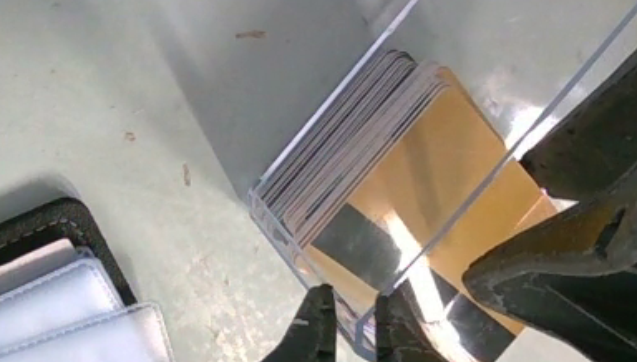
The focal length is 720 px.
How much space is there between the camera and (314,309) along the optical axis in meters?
0.13

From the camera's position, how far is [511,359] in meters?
0.27

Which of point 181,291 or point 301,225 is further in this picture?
point 181,291

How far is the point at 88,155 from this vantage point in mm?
164

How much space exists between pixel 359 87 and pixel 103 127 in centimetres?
6.2

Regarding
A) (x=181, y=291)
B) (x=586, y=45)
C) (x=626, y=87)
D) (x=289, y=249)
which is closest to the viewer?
(x=626, y=87)

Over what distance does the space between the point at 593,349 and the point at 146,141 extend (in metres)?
0.11

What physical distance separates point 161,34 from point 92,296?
0.205 feet

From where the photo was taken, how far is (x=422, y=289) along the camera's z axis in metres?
0.18

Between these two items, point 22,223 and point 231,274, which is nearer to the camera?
point 22,223

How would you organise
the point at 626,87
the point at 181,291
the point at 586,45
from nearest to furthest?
the point at 626,87 < the point at 181,291 < the point at 586,45

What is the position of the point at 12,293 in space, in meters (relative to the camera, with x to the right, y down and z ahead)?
(-0.067, 0.025, 0.160)

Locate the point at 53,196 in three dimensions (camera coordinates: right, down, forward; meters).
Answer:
(-0.059, 0.004, 0.165)

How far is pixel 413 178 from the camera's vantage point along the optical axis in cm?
16.7

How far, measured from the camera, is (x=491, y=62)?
0.675 ft

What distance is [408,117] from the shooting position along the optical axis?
16.2cm

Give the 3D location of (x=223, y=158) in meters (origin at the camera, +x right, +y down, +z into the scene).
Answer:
(-0.023, -0.005, 0.180)

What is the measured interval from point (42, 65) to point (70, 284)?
49 millimetres

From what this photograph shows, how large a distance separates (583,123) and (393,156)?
4.4 cm

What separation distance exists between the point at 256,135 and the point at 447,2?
0.06 metres

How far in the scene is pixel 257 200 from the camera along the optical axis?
181 millimetres

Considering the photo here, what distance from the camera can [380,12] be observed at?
0.18m
